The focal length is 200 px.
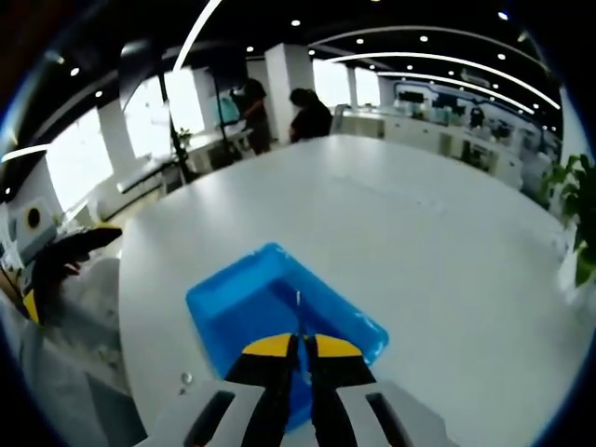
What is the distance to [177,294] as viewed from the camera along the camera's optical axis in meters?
0.25

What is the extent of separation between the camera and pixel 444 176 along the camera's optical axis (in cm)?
48.5

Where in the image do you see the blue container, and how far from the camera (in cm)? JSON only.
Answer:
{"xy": [250, 298], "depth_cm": 23.3}

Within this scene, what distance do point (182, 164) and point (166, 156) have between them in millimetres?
122

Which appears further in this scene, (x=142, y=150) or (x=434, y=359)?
(x=142, y=150)

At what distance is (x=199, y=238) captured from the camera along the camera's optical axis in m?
0.35

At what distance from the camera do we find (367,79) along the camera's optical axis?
12.324 feet

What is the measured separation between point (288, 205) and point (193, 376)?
35.1 centimetres

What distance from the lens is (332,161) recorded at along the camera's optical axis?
2.018 ft

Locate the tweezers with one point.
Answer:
(298,307)

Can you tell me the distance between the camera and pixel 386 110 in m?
3.70

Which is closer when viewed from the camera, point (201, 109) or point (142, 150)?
point (142, 150)

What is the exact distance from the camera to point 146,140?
2372 millimetres

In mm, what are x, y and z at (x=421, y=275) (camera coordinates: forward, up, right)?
(231, -51, 166)

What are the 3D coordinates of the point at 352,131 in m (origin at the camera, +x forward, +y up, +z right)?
(2.800, 1.734, 0.850)

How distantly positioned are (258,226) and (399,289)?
0.26 metres

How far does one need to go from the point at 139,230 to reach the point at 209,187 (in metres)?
0.26

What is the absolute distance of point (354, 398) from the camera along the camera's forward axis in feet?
0.15

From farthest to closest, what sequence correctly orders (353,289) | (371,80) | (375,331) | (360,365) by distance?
1. (371,80)
2. (353,289)
3. (375,331)
4. (360,365)
